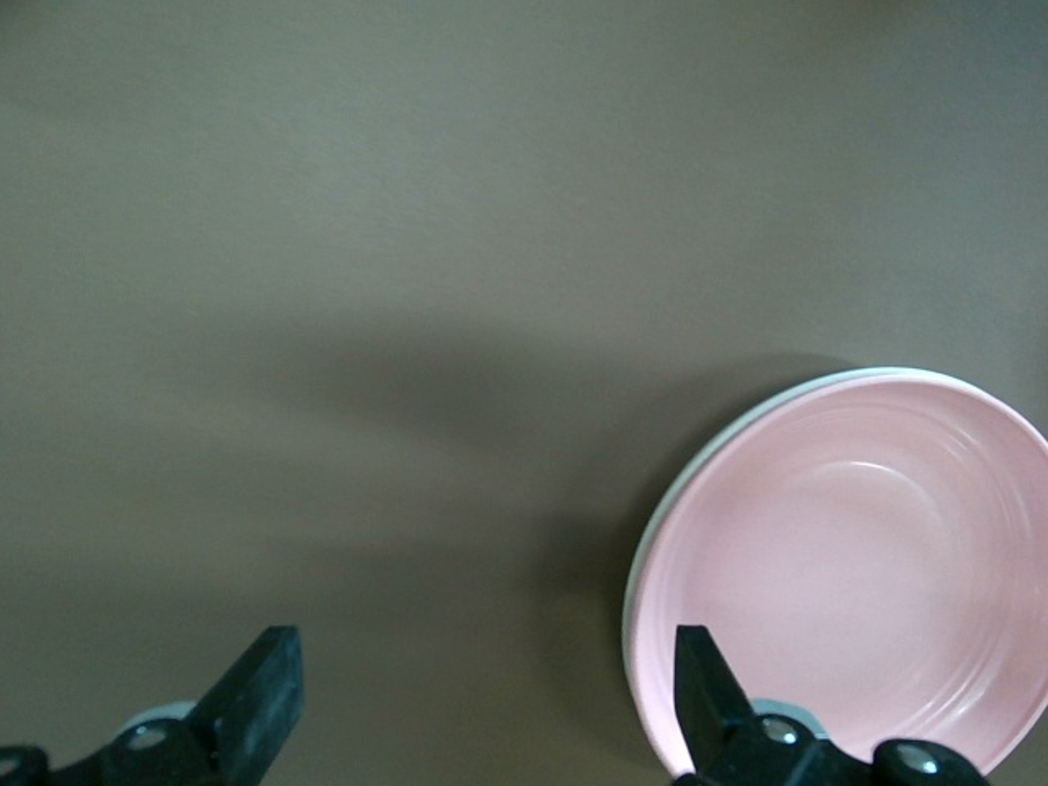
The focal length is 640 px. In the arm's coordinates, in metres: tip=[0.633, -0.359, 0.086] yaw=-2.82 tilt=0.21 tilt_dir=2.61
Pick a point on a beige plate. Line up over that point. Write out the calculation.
Beige plate: at (722, 442)
Going straight down, the gripper lands at: (471, 505)
Offset right in the image ≈ 0.096 m
Offset up in the image ≈ 0.024 m
Image right, in the arm's axes = (cos(yaw), sin(yaw)) = (cos(-2.82), sin(-2.82)) = (-0.949, -0.316)
Image up, in the arm's axes = (-sin(yaw), cos(yaw)) = (0.316, -0.949)
Move = offset right * image right + offset up * image up = 0.096 * (-0.949, -0.316) + 0.024 * (0.316, -0.949) = (-0.084, -0.053) m
Target = tip + move = (0.633, -0.359) + (-0.084, -0.053) = (0.549, -0.412) m
Distance to move = sqrt((-0.084)^2 + (-0.053)^2) = 0.099 m
Lined up already (within 0.02 m)? 0.099 >= 0.02, so no
